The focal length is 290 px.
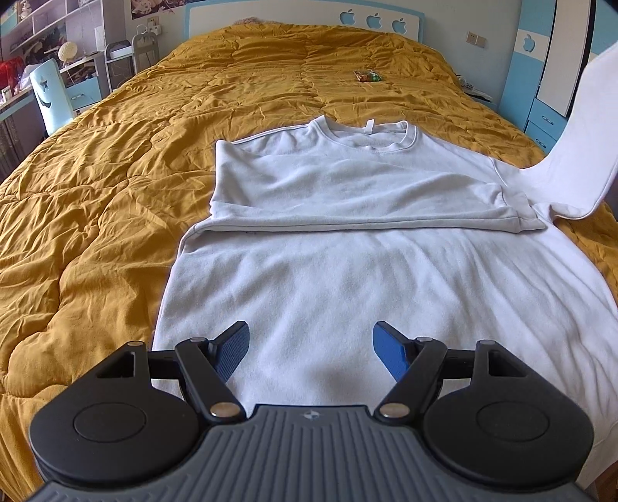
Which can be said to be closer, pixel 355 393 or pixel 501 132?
pixel 355 393

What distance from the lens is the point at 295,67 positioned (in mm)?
1083

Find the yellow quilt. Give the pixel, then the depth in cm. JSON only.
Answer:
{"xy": [115, 173], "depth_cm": 37.4}

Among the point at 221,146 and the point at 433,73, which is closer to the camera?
the point at 221,146

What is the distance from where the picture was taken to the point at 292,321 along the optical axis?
204mm

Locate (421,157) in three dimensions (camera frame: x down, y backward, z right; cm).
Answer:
(-16.9, -43.3, 18.5)

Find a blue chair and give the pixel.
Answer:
(50, 96)

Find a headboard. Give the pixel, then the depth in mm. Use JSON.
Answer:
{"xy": [304, 12], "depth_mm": 1329}

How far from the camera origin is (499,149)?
550 millimetres

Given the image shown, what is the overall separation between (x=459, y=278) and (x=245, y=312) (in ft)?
0.601

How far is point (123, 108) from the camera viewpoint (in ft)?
2.241

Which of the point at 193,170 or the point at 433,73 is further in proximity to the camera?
the point at 433,73

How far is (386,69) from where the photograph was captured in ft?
3.933

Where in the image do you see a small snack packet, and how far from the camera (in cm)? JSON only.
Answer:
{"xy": [368, 75], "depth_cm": 99.6}

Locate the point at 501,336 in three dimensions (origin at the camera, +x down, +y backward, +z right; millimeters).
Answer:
(62, -189, 154)

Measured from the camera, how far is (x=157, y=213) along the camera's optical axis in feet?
0.982

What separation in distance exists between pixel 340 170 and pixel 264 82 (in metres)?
0.711

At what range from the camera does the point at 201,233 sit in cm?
28.0

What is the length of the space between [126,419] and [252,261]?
205 millimetres

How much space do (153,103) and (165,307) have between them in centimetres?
79.7

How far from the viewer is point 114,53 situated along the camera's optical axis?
1.085 meters

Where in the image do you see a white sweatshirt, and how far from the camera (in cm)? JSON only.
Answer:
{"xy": [328, 270], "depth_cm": 24.4}
